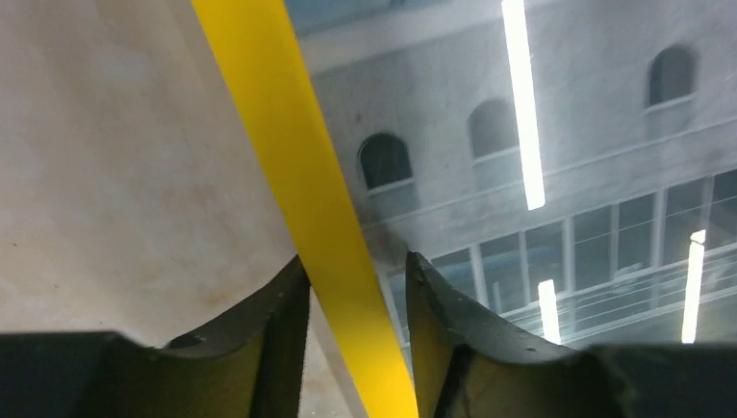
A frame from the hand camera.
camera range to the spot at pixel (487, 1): 12.0 centimetres
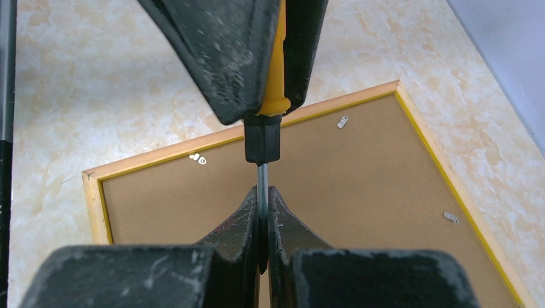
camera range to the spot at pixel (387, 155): 37.3 centimetres
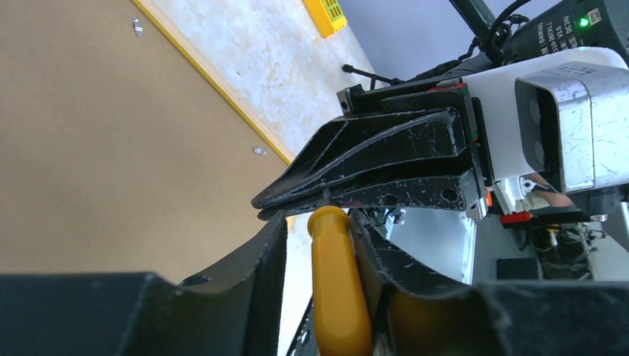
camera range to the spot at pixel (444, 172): 16.5 centimetres
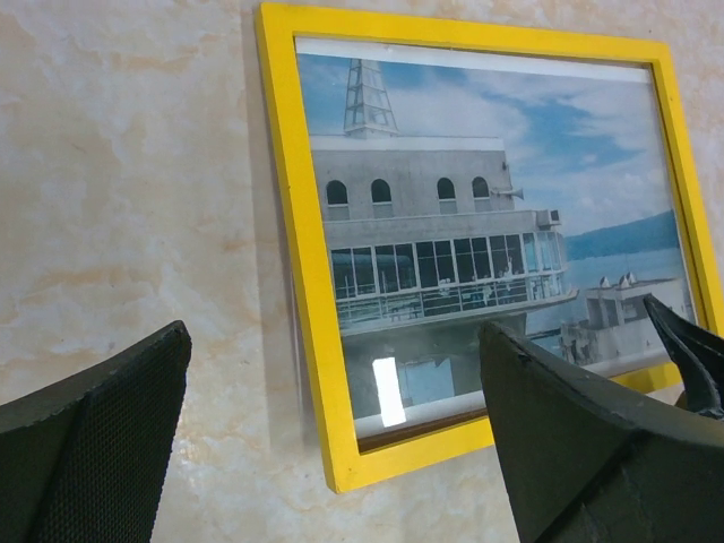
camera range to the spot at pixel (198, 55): 33.1 centimetres
